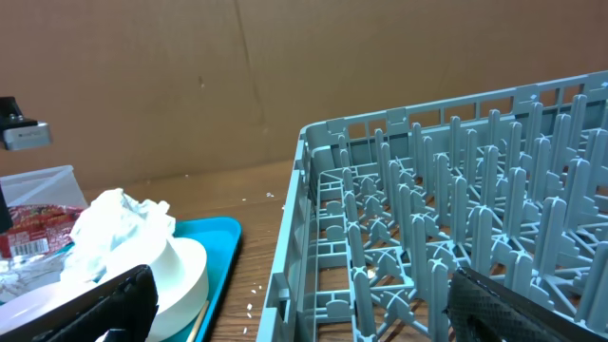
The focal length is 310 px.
Question: What is the distance that the fingertips are from the tray at (216,232) (cm)? Digits only.
Answer: 38.7

Question: What is the remaining forward travel for the fingers to reach the red snack wrapper at (36,236) (cm)? Digits only.
Answer: 22.7

Question: Which way should the end effector shift to line up with the red snack wrapper at (36,236), left or right?
Answer: left

